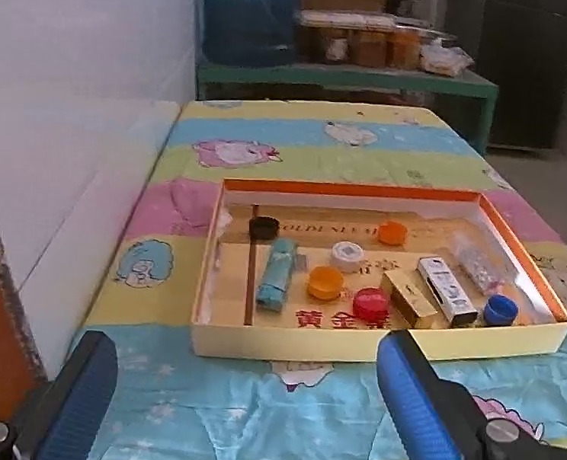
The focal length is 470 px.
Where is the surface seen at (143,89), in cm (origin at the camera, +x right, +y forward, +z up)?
(-17.7, 56.1, 17.9)

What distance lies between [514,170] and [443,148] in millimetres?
1588

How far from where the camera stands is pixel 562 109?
219.4 centimetres

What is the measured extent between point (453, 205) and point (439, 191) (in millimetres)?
24

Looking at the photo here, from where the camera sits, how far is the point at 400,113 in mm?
873

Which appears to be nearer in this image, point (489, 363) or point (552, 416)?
point (552, 416)

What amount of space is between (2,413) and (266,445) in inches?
6.35

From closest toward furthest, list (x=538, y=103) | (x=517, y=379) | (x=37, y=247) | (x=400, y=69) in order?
1. (x=37, y=247)
2. (x=517, y=379)
3. (x=400, y=69)
4. (x=538, y=103)

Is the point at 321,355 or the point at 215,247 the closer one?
the point at 321,355

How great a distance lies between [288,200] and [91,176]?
0.712 ft

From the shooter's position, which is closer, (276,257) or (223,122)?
(276,257)

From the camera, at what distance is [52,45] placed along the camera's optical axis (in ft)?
0.913

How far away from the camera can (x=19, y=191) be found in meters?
0.251

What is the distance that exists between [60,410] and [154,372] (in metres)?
0.239

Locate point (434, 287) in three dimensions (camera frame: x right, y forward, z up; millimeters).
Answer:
(133, 394, -51)

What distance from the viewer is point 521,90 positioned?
6.739 feet

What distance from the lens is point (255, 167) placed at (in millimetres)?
613

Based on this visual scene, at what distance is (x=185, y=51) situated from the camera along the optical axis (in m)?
0.884

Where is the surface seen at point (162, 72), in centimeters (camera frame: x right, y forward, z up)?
(-18.5, 68.0, 24.3)

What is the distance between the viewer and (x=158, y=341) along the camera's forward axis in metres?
0.331

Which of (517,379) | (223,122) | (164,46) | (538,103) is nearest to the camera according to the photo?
(517,379)

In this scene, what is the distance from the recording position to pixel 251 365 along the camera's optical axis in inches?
12.56

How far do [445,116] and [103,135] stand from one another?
2.310 m
